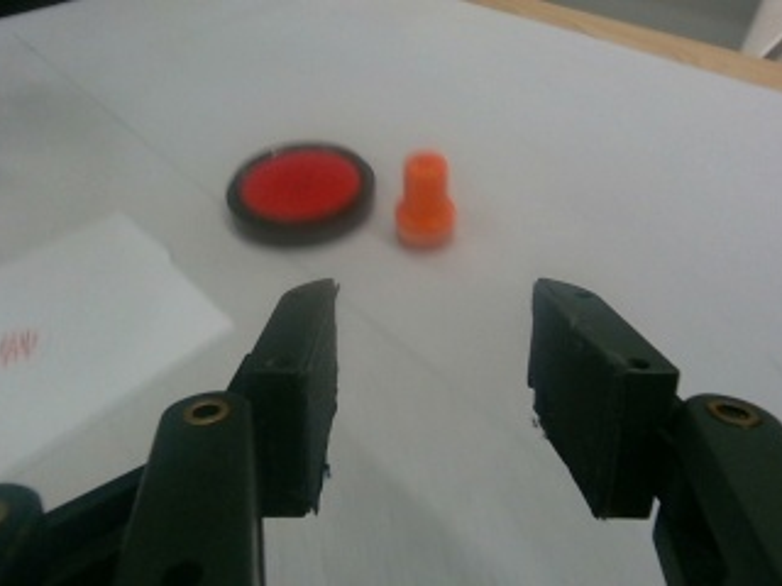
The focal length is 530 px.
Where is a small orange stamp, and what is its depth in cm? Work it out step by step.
Position in the image: (426, 203)
Edge pixels: (426, 152), (426, 250)
Apparent size = 250 − 152 = 98 px
Physical size ≈ 4.1 cm
Depth = focal length × physical size / apparent size = 530 × 4.1 / 98 = 22.2 cm
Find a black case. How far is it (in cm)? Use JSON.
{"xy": [301, 191], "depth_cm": 24.1}
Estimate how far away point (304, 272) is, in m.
0.22
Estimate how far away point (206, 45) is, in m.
0.40
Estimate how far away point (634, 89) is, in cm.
32.3
